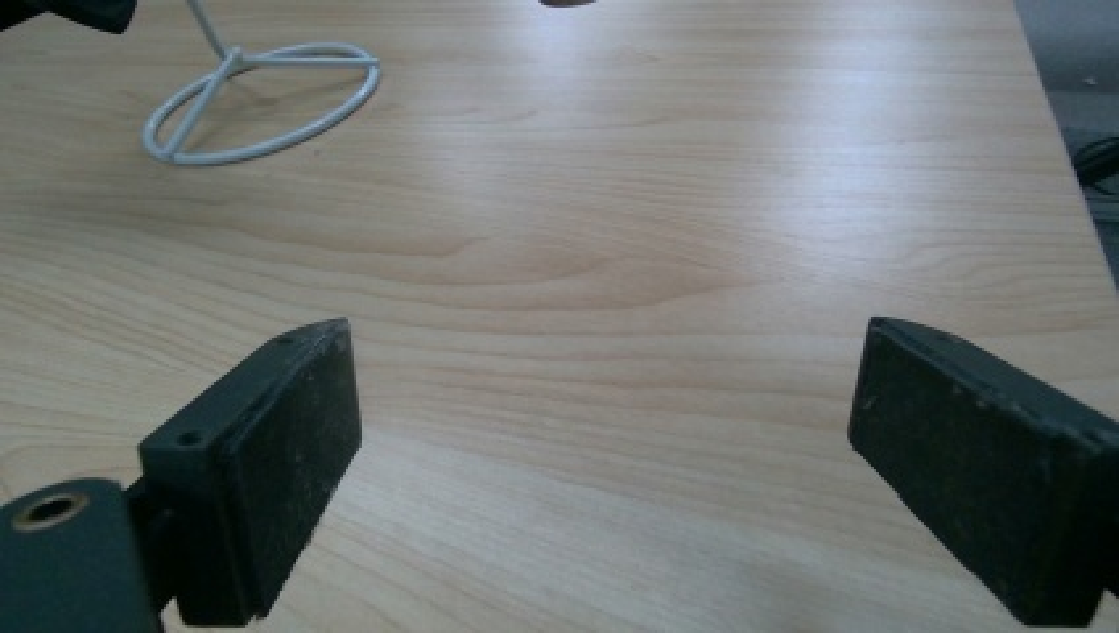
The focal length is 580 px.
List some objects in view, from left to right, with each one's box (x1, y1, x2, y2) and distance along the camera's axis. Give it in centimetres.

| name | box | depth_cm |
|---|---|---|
| black plastic object | [0, 319, 362, 633] | 7.2 |
| black plastic object | [850, 316, 1119, 625] | 7.7 |

